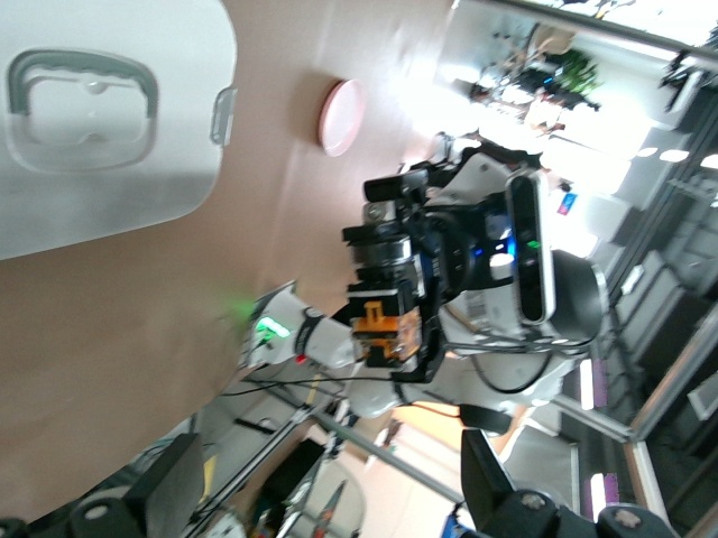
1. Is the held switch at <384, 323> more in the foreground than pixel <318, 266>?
Yes
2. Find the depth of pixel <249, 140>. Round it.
~78cm
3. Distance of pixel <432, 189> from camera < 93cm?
Yes
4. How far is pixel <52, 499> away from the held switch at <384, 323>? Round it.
~81cm
